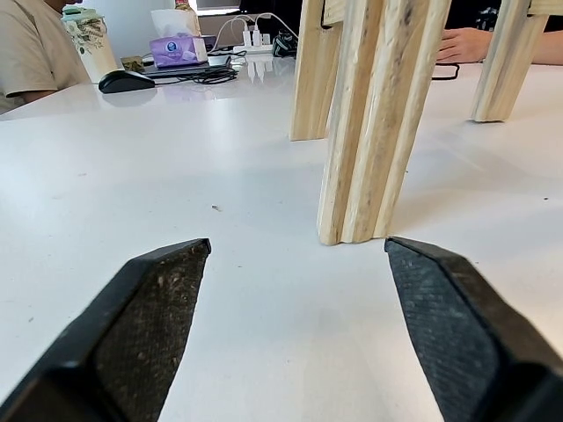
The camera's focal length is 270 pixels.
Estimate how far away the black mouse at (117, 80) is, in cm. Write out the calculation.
Actual span ≈ 10.5 cm
Edge pixels: (99, 83), (147, 77)
Span in pixels = sqrt((147 - 99)^2 + (83 - 77)^2) = 48 px
Depth = focal length * actual span / span in pixels = 270 * 10.5 / 48 = 59.1 cm
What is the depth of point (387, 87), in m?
0.114
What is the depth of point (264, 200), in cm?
19.2
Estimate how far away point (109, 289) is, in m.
0.061
